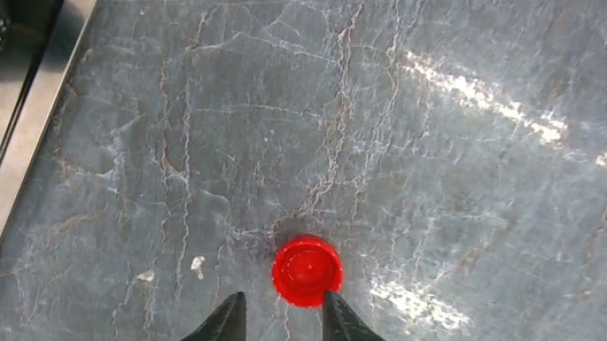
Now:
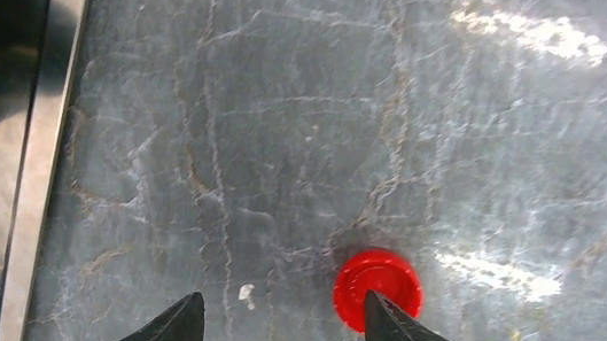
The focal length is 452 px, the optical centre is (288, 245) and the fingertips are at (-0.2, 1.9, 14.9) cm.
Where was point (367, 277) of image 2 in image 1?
[300, 259]
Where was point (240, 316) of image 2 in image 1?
[190, 284]
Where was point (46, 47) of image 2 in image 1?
[55, 31]
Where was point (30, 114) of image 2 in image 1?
[29, 84]
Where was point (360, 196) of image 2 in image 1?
[302, 191]
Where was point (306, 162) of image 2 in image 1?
[262, 158]
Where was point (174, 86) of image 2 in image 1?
[160, 81]
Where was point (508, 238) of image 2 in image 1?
[413, 237]
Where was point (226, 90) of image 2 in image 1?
[203, 90]
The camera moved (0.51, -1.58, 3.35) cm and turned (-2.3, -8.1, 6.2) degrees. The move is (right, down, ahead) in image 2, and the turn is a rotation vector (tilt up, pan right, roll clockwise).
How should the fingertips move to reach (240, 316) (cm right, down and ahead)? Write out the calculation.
Same point in image 1: (190, 284)
Lens distortion: small
Without the rotation = (190, 284) rotated by (2.3, 8.1, -6.2) degrees = (259, 272)
Shift in y = 272 - 316 = -44 px
Pixels from centre = 272 - 245 = 27 px
Depth = (focal length × move down - pixels from centre × move ahead) / shift = (452 × (-1.58) - 27 × 3.35) / (-44) = (-714.16 - 90.45) / (-44) = -804.61 / (-44) = 18.3 cm
Right of the camera = (x - centre x) × depth / focal length = (240 - 288) × 18.3 / 452 = -1.9 cm
Down from the camera = (y - centre y) × depth / focal length = (316 - 245) × 18.3 / 452 = 2.9 cm
From the fingertips = (right, down, depth) - fingertips = (-1.9, 2.9, 18.3) - (-0.2, 1.9, 14.9) = (-1.7, 1.0, 3.4) cm
If I closed now, would that point be between the fingertips? no
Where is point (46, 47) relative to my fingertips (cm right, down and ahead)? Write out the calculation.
Same point in image 1: (55, 31)
Lens distortion: small
Without the rotation = (55, 31) rotated by (2.3, 8.1, -6.2) degrees = (106, 45)
Shift in x = 106 - 46 = 60 px
Pixels from centre = 106 - 288 = -182 px
Depth = (focal length × move right - pixels from centre × move ahead) / shift = (452 × 0.51 - (-182) × 3.35) / 60 = (230.52 - (-609.7)) / 60 = 840.22 / 60 = 14.0 cm
Right of the camera = (x - centre x) × depth / focal length = (46 - 288) × 14.0 / 452 = -7.5 cm
Down from the camera = (y - centre y) × depth / focal length = (47 - 245) × 14.0 / 452 = -6.1 cm
From the fingertips = (right, down, depth) - fingertips = (-7.5, -6.1, 14.0) - (-0.2, 1.9, 14.9) = (-7.3, -8.0, -0.9) cm
If I closed now, would that point be between the fingertips? no
